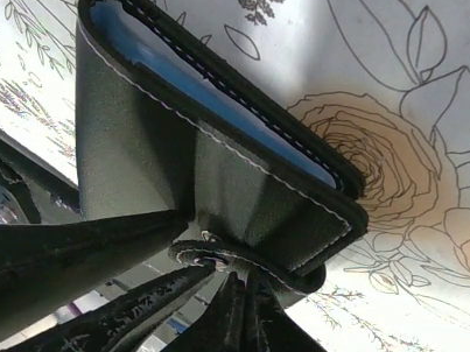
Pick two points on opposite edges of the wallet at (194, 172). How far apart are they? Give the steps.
Real size ≈ 8.2 cm
Edge pixels: (75, 75), (323, 276)
Size in the image = √((323 - 75)² + (276 - 75)²) = 319 px
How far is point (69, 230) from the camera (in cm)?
11.6
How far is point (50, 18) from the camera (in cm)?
13.7
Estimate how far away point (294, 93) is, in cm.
10.4
